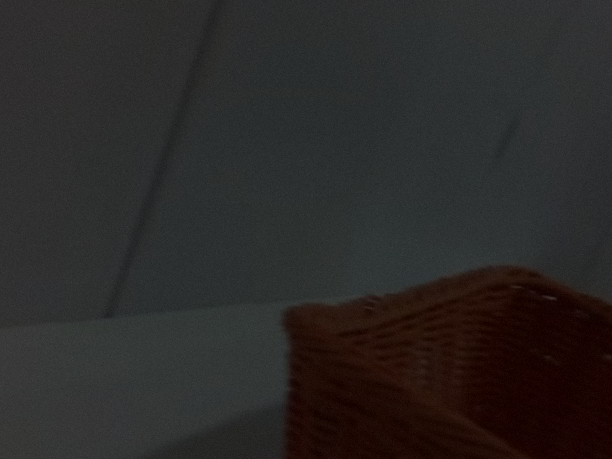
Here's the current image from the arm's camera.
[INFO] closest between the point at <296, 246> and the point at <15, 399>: point at <15, 399>
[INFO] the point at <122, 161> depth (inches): 17.5
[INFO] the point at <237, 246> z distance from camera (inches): 21.8
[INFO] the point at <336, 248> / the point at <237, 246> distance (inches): 4.3
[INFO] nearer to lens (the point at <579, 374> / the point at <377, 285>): point at <579, 374>
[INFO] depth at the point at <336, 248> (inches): 25.3
